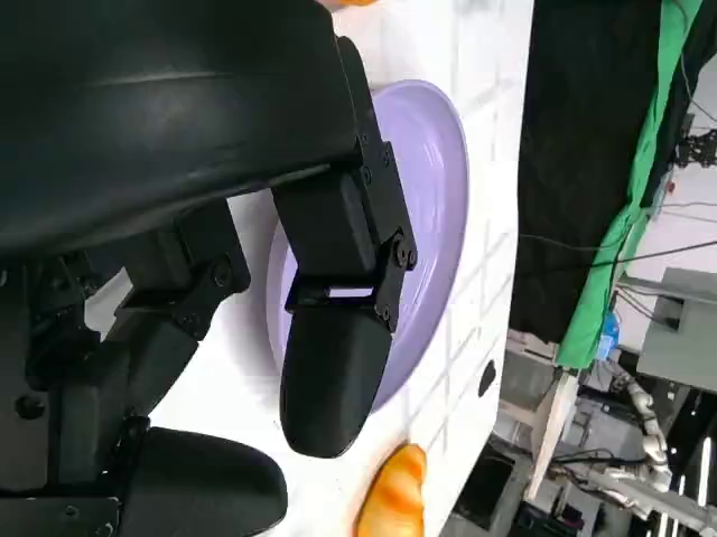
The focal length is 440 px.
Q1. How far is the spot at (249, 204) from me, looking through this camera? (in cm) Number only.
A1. 20.3

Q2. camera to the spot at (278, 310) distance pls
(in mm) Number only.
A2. 207

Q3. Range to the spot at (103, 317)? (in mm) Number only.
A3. 155

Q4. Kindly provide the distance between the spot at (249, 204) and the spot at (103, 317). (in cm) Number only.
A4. 7.8

